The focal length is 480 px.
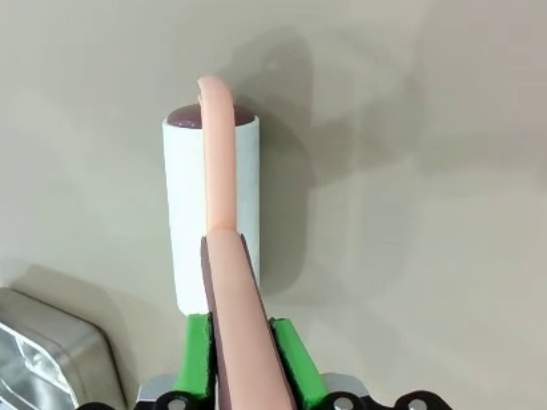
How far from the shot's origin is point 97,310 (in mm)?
364

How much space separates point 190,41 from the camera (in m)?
0.240

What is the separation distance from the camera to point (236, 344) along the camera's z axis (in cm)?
12.7

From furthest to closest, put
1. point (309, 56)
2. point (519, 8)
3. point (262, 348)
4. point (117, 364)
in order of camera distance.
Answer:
1. point (117, 364)
2. point (309, 56)
3. point (519, 8)
4. point (262, 348)

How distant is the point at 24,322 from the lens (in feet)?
1.158

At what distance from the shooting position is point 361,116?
0.212 meters

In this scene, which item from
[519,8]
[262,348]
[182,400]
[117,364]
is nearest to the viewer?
[182,400]

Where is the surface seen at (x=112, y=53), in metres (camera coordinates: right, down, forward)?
(-0.095, -0.091, 0.268)

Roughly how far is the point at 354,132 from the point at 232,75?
0.069 m

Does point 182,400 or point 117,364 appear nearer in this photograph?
point 182,400

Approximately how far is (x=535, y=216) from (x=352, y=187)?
0.086 metres

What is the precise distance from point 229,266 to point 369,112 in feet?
0.320

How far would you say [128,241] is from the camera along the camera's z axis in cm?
31.6

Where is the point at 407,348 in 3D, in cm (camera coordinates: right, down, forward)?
(7.1, 7.5, 24.0)

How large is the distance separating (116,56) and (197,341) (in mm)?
199

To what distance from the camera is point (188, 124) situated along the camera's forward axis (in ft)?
0.649

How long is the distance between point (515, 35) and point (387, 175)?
0.085 meters

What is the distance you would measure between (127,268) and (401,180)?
204 millimetres

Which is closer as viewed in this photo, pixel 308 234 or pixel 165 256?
pixel 308 234

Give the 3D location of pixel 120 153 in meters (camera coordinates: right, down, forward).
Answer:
(-0.096, -0.033, 0.291)

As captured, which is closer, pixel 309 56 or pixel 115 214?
pixel 309 56

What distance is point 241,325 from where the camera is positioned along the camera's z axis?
0.134m

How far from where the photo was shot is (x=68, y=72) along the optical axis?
0.955 feet
